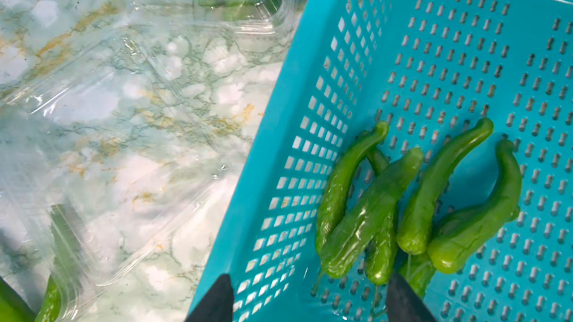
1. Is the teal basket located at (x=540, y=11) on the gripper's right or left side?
right
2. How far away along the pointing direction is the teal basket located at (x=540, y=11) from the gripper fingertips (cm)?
16.7 cm
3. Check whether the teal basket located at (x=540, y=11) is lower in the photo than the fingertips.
no
